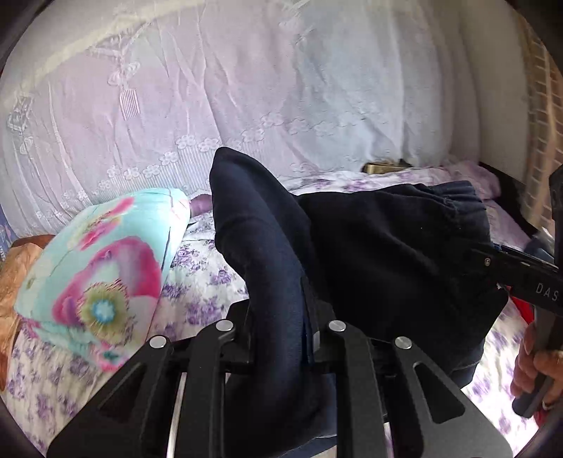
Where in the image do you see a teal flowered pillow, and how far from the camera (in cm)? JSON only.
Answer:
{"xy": [99, 275], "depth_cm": 23.1}

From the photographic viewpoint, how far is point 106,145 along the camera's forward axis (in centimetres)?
39.1

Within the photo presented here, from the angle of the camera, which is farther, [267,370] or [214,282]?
[214,282]

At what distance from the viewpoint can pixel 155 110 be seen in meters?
0.390

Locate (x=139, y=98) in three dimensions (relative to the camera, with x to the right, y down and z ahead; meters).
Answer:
(-0.334, -0.316, 0.359)

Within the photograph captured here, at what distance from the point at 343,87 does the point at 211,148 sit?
34.1 centimetres

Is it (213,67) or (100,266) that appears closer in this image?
(100,266)

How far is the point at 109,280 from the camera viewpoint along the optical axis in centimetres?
23.4

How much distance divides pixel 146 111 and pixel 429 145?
760 millimetres

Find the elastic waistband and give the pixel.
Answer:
(457,201)

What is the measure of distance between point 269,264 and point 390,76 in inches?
21.51

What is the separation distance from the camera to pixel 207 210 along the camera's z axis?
53.6 centimetres

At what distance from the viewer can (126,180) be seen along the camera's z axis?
461 mm

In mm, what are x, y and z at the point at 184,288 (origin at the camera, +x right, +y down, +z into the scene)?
(-172, 103, 355)

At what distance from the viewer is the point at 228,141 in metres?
0.470

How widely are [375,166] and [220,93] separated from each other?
40.7 centimetres

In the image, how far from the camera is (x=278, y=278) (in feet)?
0.321

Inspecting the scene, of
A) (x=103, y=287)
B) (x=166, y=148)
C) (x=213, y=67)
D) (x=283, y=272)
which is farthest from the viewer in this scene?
(x=166, y=148)

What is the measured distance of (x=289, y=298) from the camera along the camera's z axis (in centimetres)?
9.2
